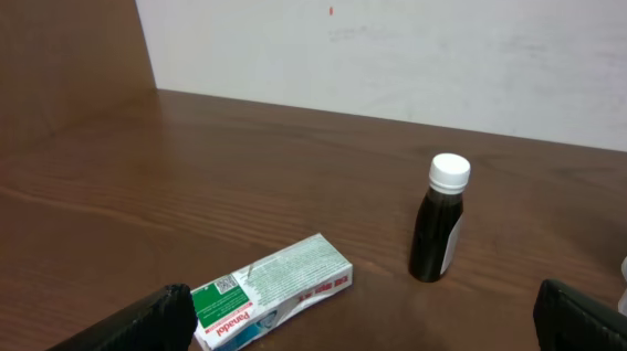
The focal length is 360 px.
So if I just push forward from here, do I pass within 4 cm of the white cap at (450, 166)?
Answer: no
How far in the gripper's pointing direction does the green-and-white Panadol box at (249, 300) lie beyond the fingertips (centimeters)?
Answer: Along the gripper's pointing direction, the green-and-white Panadol box at (249, 300) lies ahead of the fingertips by 12 cm.
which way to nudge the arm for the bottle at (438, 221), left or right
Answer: In the photo, the bottle at (438, 221) is found to the right of the gripper.
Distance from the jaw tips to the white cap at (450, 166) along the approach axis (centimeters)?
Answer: The fingertips would draw level with the white cap at (450, 166) after a forward move of 17 cm.
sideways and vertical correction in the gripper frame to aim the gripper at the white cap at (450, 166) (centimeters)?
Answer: In gripper coordinates, pointing the fingers straight at the white cap at (450, 166) calls for a shift of 7 cm right and 4 cm down.
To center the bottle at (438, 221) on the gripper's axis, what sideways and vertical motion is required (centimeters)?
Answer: To line the gripper up with the bottle at (438, 221) in its own frame, it should move 7 cm right and 9 cm down.
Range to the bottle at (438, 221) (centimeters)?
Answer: From where the picture was taken, the bottle at (438, 221) is about 29 cm away.
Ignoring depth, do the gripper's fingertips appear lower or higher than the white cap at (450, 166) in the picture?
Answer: The gripper's fingertips are lower in the picture.
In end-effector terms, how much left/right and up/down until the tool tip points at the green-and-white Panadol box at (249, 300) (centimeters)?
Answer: Pointing the fingers straight at the green-and-white Panadol box at (249, 300) calls for a shift of 8 cm left and 12 cm down.
